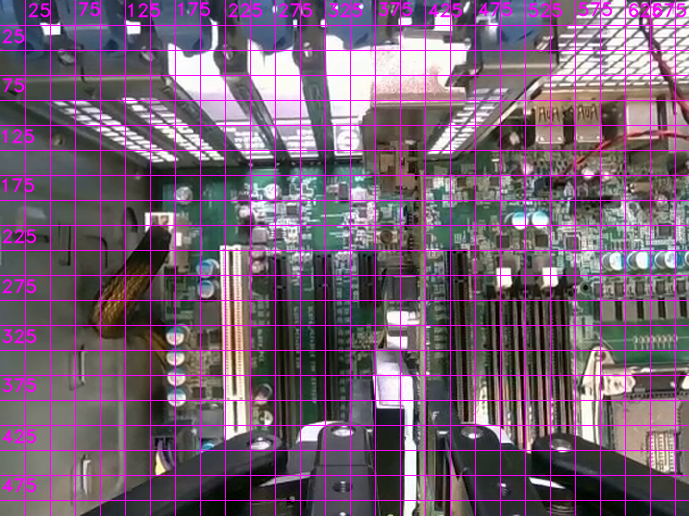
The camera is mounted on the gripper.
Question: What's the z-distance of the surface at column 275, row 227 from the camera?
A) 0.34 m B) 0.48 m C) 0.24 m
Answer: C

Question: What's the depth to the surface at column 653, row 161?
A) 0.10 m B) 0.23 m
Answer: B

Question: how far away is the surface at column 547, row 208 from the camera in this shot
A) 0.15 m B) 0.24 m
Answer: B

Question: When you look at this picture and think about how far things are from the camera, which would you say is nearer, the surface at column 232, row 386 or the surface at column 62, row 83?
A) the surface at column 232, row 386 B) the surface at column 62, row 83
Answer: B

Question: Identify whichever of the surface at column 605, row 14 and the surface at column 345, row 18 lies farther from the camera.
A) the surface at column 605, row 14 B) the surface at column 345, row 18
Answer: A

